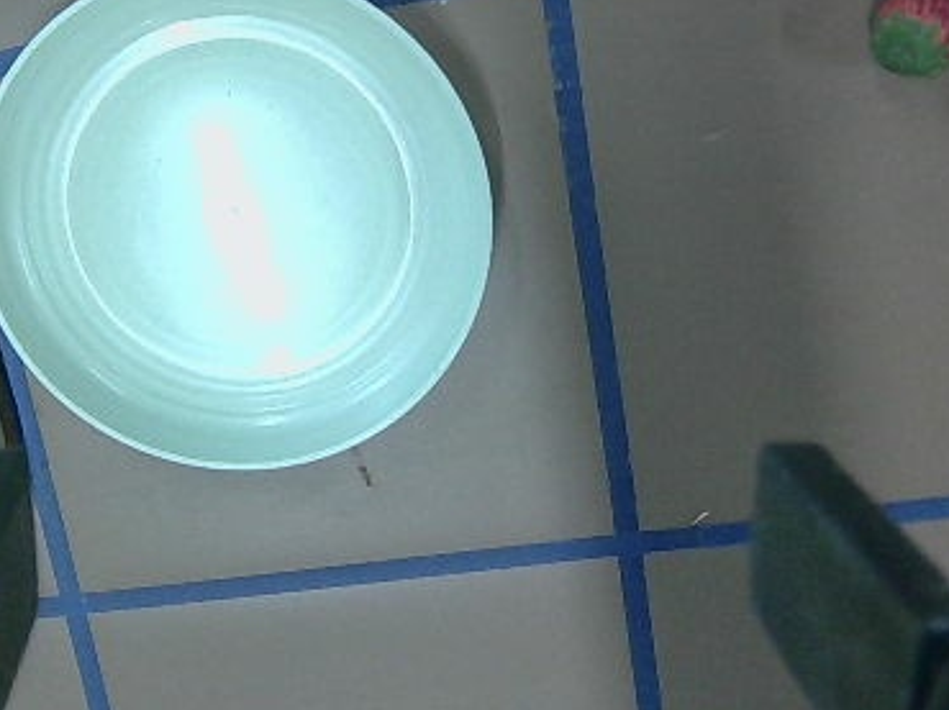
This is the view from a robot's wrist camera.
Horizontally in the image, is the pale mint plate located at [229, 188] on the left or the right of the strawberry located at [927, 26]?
left

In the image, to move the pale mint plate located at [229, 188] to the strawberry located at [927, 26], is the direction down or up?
up

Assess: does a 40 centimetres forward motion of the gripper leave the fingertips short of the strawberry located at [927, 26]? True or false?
false

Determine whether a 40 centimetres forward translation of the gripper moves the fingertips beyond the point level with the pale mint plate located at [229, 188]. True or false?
true

